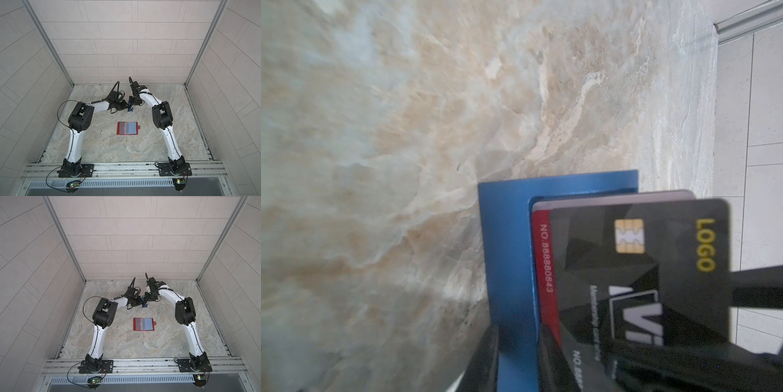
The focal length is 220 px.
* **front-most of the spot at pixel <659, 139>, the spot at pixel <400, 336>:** The spot at pixel <400, 336>.
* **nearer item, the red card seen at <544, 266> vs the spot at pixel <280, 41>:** The spot at pixel <280, 41>.
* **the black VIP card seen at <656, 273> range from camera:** 2.9 inches.
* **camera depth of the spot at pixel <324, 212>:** 2.2 inches.
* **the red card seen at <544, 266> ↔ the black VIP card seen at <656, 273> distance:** 1.5 inches.
